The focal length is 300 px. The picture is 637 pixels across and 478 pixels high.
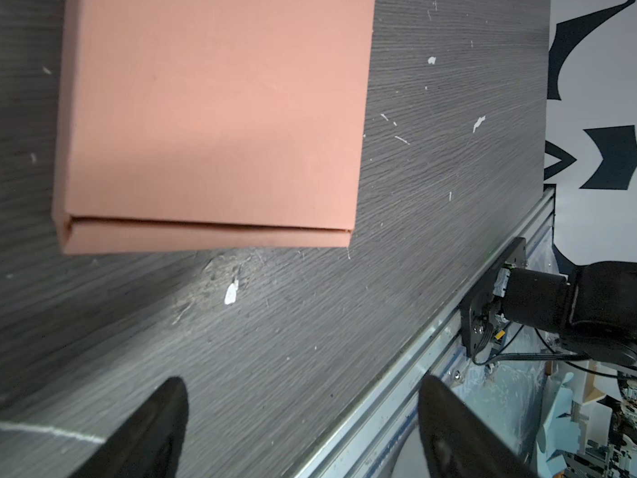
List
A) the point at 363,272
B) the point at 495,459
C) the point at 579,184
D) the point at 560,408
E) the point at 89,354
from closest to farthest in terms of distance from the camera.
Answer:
the point at 495,459
the point at 89,354
the point at 363,272
the point at 579,184
the point at 560,408

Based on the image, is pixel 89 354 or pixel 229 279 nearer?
pixel 89 354

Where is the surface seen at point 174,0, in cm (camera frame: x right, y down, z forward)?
(-3.8, -5.8, 7.4)

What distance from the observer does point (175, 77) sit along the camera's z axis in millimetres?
77

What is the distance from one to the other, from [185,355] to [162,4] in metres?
0.122

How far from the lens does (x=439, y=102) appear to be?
0.262 metres

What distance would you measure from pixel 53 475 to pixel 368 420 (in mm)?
197

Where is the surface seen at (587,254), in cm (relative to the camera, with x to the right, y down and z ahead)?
(49.8, 2.5, 60.3)

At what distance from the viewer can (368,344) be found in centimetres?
23.2

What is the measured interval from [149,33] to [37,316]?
91mm

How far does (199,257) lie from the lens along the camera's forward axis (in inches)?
5.18

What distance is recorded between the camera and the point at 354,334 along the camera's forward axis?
22.0 cm

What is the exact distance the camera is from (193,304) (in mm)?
133

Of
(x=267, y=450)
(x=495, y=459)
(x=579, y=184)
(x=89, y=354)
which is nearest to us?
(x=495, y=459)

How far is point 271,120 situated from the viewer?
3.91 inches

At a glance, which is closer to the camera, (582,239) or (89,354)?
(89,354)

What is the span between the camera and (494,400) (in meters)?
0.454

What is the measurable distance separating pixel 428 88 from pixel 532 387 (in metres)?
0.616

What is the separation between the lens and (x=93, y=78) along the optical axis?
6.5cm

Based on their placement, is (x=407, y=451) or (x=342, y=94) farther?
(x=407, y=451)

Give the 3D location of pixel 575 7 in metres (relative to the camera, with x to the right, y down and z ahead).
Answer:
(0.405, -0.344, 0.489)

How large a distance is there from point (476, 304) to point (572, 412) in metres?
0.622

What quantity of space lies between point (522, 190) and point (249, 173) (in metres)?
0.485
